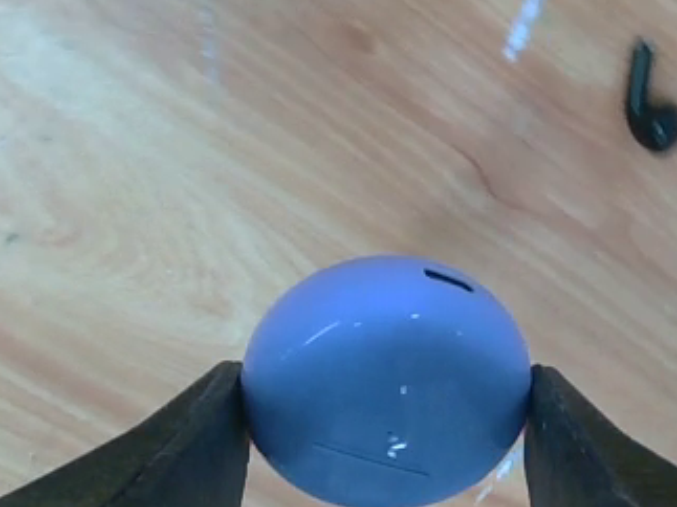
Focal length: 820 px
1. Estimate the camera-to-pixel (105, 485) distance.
9.2 centimeters
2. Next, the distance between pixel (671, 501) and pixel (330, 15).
17.8 centimeters
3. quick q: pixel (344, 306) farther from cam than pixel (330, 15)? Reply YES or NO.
NO
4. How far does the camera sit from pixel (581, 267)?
24.9 centimeters
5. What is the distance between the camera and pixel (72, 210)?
24.4 centimeters
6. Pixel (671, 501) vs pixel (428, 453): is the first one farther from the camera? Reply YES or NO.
NO
